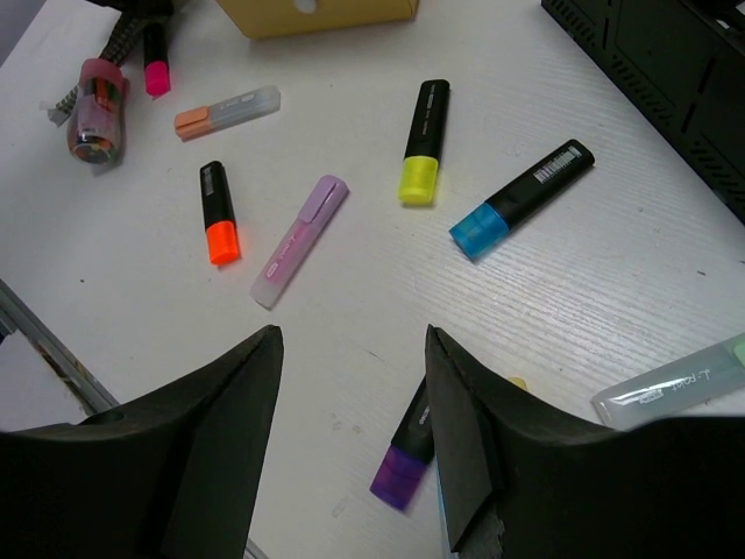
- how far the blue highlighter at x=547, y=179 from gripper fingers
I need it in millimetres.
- 215 mm
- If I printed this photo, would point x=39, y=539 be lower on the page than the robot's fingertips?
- yes
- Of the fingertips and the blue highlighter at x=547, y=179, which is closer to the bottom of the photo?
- the fingertips
